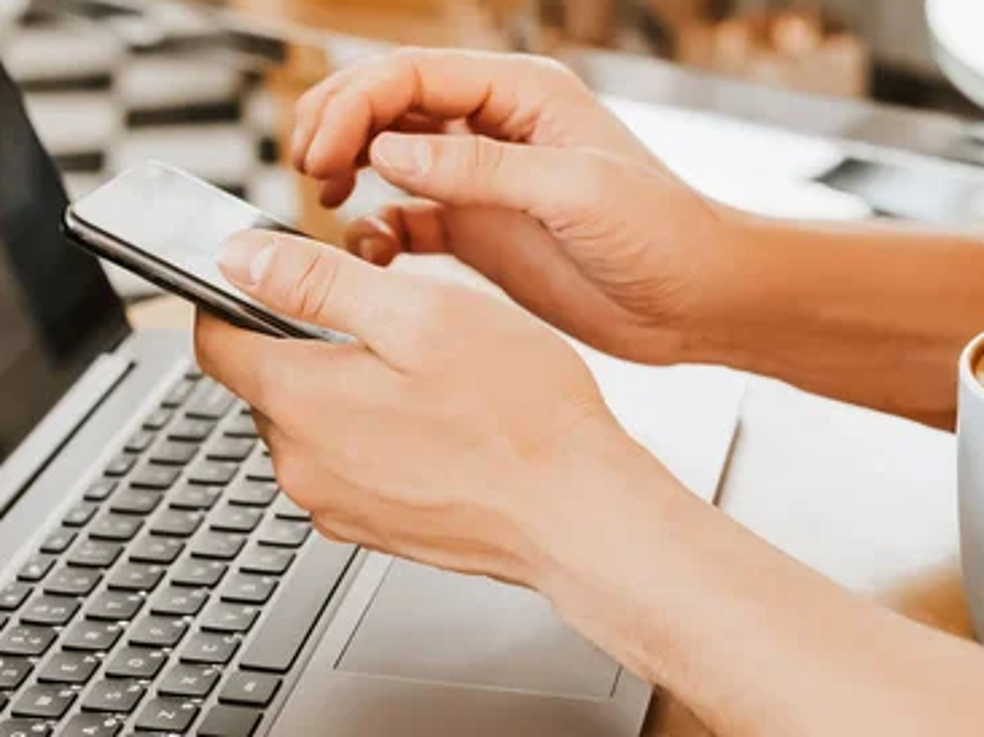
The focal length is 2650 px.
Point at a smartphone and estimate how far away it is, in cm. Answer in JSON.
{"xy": [181, 240], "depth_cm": 74.6}
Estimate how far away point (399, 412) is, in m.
0.729
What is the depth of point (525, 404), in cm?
72.9
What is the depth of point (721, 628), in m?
0.706
